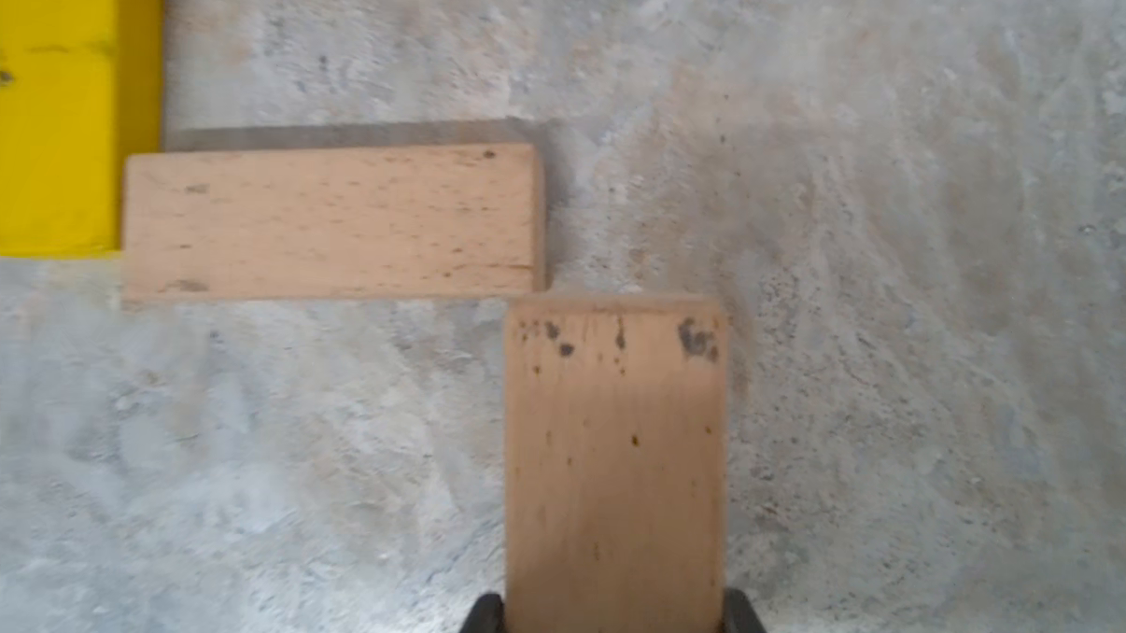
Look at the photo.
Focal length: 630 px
[request] Whats the length of the tan bar @ column 334, row 219
No need to be exact. Use a full sentence.
[reply] The span of the tan bar @ column 334, row 219 along its longest direction is 4 inches.
[request] Give the depth of the tan bar @ column 334, row 219 relative to the camera. No need to be exact. Use a full sentence.
[reply] The distance between the lens and the tan bar @ column 334, row 219 is 5 inches.
